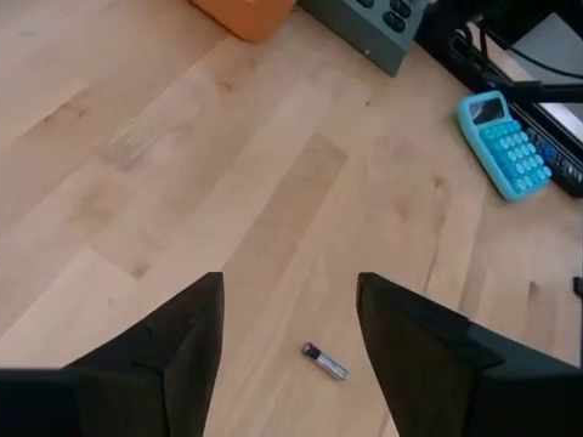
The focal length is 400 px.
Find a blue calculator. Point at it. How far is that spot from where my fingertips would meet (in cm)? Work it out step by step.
Where the fingertips would meet: pixel (293, 291), depth ≈ 11.0 cm
Blue calculator: pixel (505, 145), depth ≈ 53.4 cm
Ahead = object depth - fingertip depth = 53.4 - 11.0 = 42.4 cm
Right of the fingertips ≈ 33.0 cm
Down from the fingertips ≈ -12.5 cm
Straight-line distance = √(ahead² + right² + down²) = √(42.4² + 33.0² + (-12.5)²) = 55.2 cm
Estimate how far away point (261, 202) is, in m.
0.37
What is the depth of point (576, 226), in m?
0.58
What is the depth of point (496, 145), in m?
0.53
